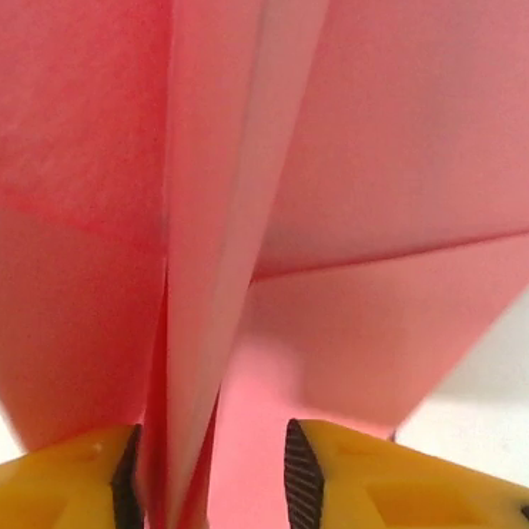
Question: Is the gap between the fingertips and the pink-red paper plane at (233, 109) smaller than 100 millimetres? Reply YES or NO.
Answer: YES

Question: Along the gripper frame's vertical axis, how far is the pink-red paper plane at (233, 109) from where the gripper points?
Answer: up: 52 millimetres

